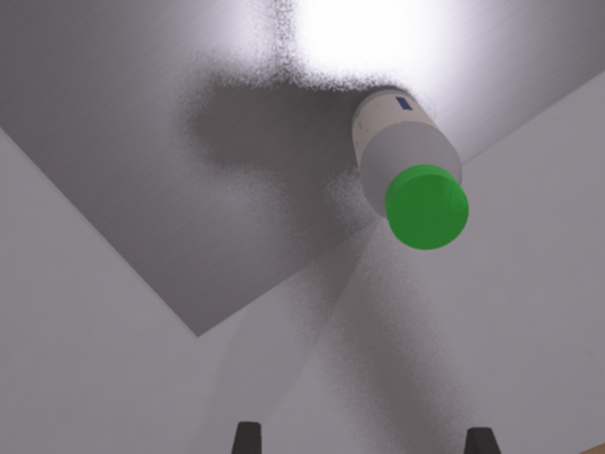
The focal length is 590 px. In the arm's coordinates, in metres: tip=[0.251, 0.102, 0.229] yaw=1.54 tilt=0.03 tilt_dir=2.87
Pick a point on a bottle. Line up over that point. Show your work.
Bottle: pixel (409, 170)
Spot straight below the gripper: (336, 146)
Offset right in the picture ≈ 0.024 m
Offset up in the picture ≈ 0.026 m (measured parallel to the ground, though from here the point appears below the landing spot)
Picture right, in the arm's axes = (cos(yaw), sin(yaw)) = (cos(1.54), sin(1.54)) = (0.031, 1.000)
Picture up, in the arm's axes = (-sin(yaw), cos(yaw)) = (-1.000, 0.031)
Move = offset right * picture right + offset up * picture up = 0.024 * (0.031, 1.000) + 0.026 * (-1.000, 0.031) = (-0.025, 0.025) m
Goal = tip + move = (0.251, 0.102) + (-0.025, 0.025) = (0.226, 0.127) m
Distance to move = sqrt((-0.025)^2 + 0.025^2) = 0.035 m
Lined up to begin with (within 0.02 m)? 0.035 >= 0.02, so no
